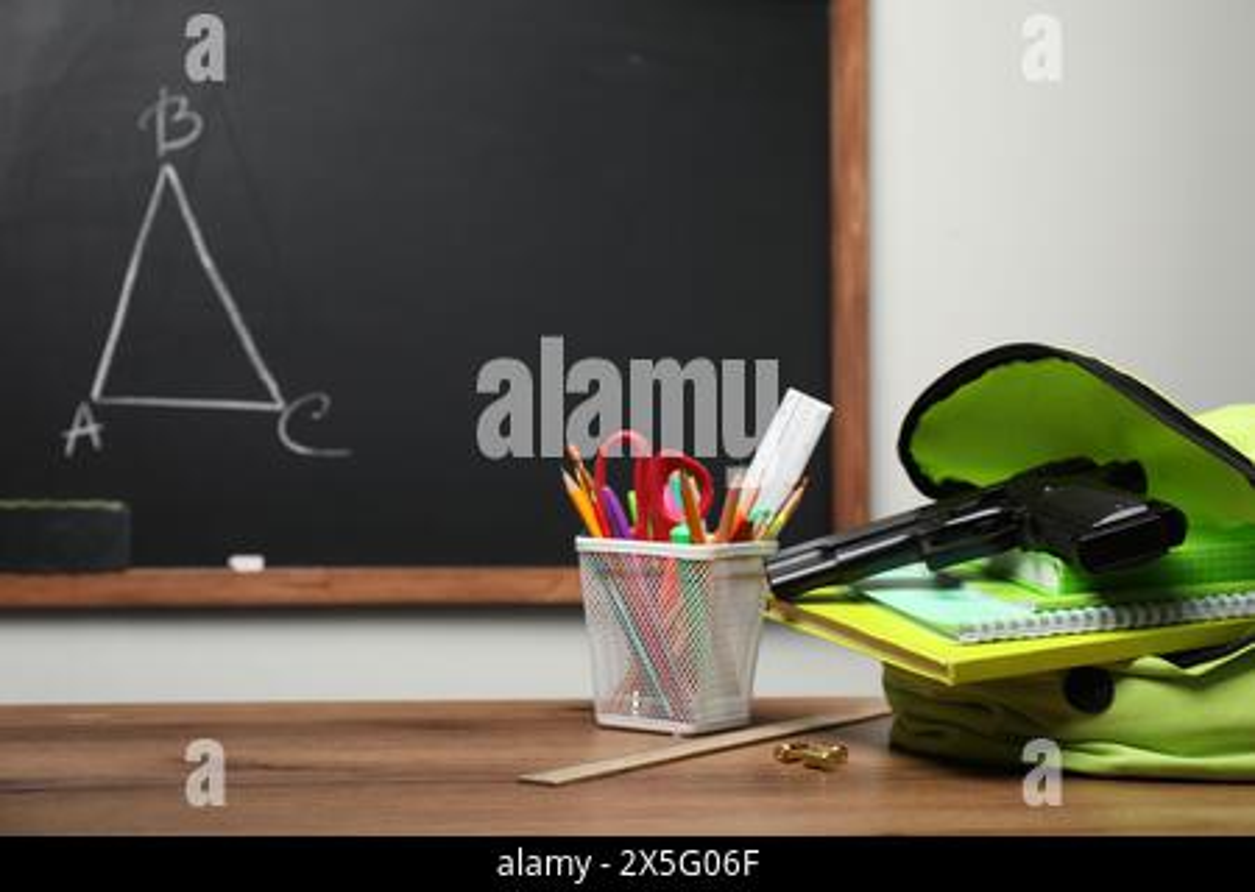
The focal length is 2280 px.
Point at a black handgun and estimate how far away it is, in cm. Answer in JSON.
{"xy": [997, 528], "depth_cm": 116.0}
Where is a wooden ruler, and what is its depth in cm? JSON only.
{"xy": [701, 748], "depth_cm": 116.5}
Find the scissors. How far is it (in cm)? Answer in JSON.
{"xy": [653, 483], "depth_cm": 123.4}
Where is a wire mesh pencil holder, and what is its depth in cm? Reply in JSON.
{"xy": [673, 631], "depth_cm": 120.9}
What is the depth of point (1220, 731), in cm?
106.3
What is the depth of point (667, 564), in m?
1.204
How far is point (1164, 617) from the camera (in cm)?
109.1
